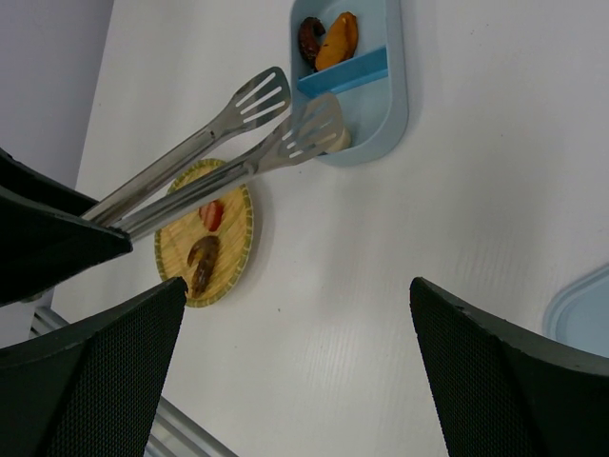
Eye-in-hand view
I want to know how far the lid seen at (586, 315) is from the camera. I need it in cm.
23.5 centimeters

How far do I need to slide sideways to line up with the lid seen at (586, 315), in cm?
18.4 centimeters right

